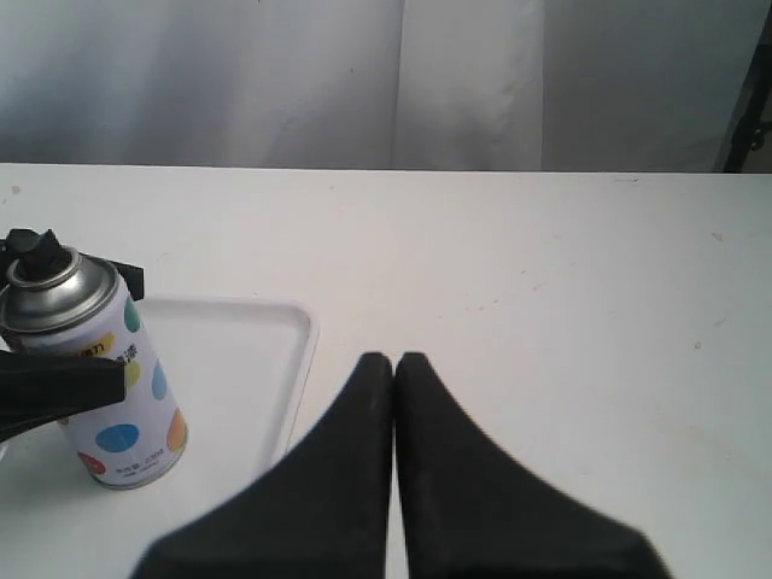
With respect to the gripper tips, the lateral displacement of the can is 13.7 cm to the left.
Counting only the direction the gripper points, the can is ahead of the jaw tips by 18.0 cm.
